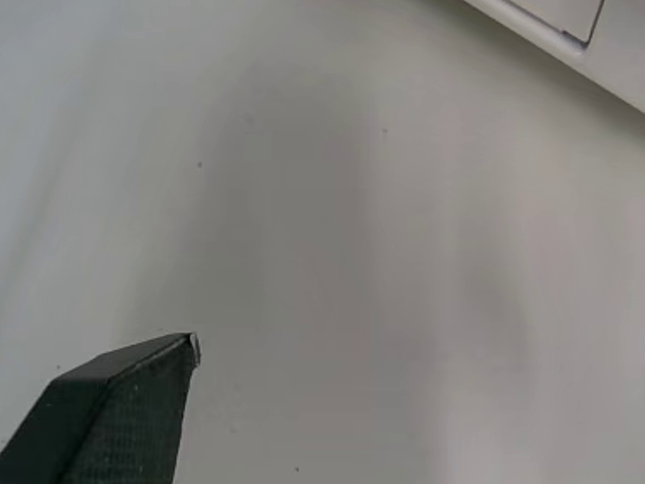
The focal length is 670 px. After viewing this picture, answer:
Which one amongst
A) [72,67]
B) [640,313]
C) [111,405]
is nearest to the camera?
[111,405]

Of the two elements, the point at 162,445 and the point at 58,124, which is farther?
the point at 58,124

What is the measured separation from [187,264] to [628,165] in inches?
5.48

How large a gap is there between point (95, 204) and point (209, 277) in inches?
1.84

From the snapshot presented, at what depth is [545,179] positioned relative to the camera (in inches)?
8.15

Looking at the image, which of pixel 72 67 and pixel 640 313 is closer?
pixel 640 313

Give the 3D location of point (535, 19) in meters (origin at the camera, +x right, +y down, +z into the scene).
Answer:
(0.067, -0.070, 0.211)

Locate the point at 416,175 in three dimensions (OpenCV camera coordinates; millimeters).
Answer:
(30, -21, 211)

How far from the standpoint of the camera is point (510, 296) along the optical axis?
184mm

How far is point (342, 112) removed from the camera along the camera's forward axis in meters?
0.227

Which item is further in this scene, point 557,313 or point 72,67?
point 72,67

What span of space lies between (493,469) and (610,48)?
0.127 metres

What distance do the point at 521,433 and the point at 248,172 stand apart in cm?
11.5

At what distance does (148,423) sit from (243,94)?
168mm

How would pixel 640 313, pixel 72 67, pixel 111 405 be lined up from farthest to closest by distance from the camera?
pixel 72 67, pixel 640 313, pixel 111 405

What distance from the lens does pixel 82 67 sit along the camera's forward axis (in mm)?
248

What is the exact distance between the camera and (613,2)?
186mm

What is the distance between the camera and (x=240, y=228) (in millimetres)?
203

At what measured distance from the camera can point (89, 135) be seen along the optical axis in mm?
230

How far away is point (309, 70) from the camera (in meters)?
0.238

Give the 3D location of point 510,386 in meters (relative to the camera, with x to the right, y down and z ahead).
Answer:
(0.049, 0.037, 0.168)

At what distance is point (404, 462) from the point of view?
15.8 cm
